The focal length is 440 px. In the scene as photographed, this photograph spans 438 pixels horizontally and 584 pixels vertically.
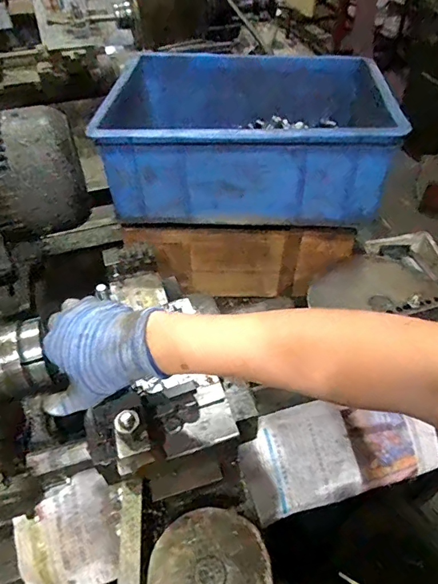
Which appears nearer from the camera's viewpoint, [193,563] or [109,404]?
[193,563]

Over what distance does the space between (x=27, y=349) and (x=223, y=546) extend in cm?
24.9

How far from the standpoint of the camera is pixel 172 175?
591 millimetres

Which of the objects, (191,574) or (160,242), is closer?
(191,574)

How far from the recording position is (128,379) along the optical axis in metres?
0.352

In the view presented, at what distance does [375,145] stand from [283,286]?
28.7 centimetres

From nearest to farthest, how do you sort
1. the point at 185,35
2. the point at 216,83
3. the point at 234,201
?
the point at 234,201
the point at 216,83
the point at 185,35

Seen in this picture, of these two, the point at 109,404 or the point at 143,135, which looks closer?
the point at 109,404

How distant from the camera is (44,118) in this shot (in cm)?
64.8

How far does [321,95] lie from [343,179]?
0.879 feet

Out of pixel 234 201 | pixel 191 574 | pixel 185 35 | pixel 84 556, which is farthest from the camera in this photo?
pixel 185 35

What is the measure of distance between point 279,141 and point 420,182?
2.000 m

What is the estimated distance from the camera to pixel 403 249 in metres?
0.820

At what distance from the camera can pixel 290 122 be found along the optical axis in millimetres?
780

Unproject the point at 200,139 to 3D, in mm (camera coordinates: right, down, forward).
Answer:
(-23, -192, 551)

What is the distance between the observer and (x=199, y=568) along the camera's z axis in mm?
357

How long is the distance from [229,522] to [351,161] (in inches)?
16.93

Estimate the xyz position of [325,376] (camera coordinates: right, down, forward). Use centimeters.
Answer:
(7.2, 5.7, 29.6)

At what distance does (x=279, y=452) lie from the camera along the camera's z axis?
56.4 cm

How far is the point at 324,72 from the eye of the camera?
0.741 meters

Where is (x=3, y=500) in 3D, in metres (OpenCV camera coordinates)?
(-0.215, 0.209, 0.438)

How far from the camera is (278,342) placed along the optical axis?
0.994 feet

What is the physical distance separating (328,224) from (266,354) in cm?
37.0
